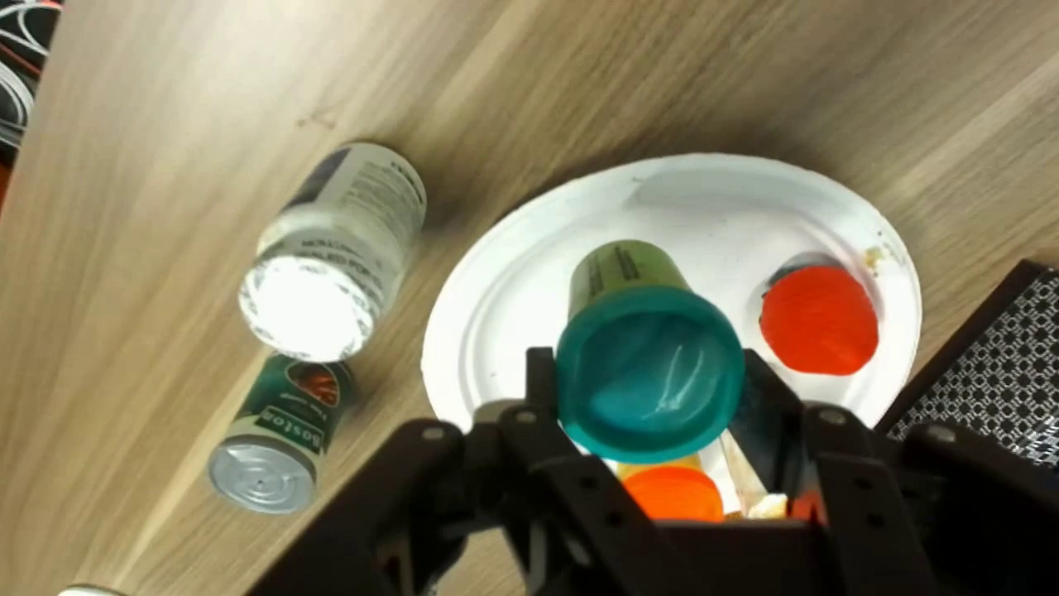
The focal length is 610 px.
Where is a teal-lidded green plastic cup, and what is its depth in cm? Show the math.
Position in the image: (649, 353)
Edge pixels: (561, 337), (743, 374)
Size in pixels = √((743 − 561)² + (374 − 337)²) = 186 px
Actual size ≈ 4.7 cm
Depth = focal length × actual size ÷ size in pixels = 610 × 4.7 ÷ 186 = 15.4 cm
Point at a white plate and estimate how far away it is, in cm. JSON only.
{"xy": [737, 212], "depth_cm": 24.7}
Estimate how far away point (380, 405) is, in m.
0.319
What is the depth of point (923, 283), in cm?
26.9
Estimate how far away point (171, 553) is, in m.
0.404
